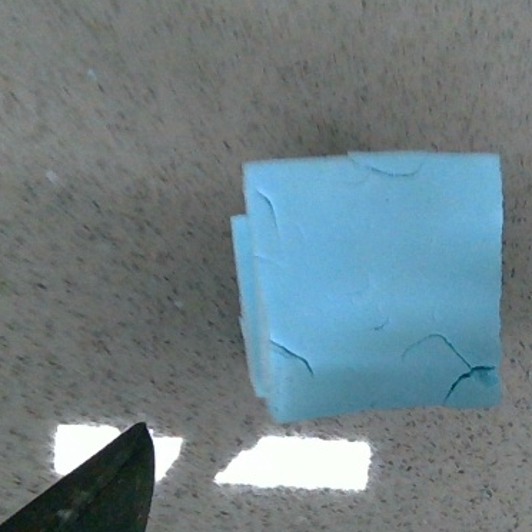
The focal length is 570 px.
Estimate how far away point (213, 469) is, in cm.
24.7
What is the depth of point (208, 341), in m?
0.243
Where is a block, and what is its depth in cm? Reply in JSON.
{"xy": [369, 250], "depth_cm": 13.1}
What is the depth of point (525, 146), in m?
0.265
